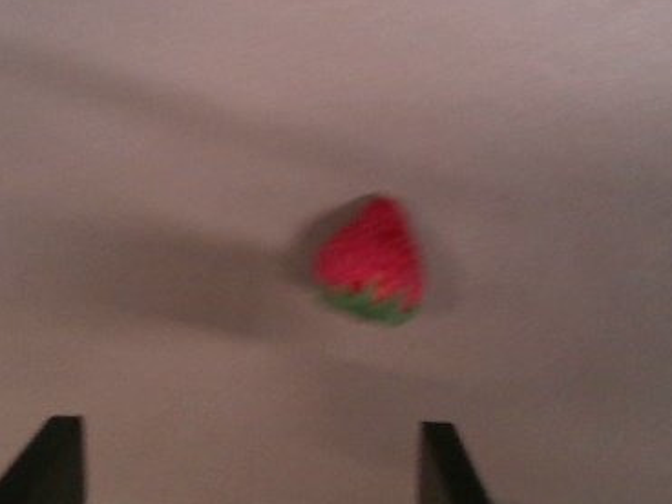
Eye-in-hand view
Robot, how far forward along the gripper's pointing direction is the berry located at (371, 260) from your fingertips in mm? Roughly is fine.
Looking down the gripper's axis, the fingertips are behind the berry located at (371, 260) by 38 millimetres.
Give the up/down error between the gripper's forward axis and the berry located at (371, 260), measured in the wrist camera view. Use mm. Roughly is fine.
Relative to where the jaws point in the wrist view, the berry located at (371, 260) is 44 millimetres up.
Could you tell me how far to the left or right the berry located at (371, 260) is from the fingers in mm? Roughly is fine.
The side-to-side move that centers the gripper on the berry located at (371, 260) is 31 millimetres to the right.
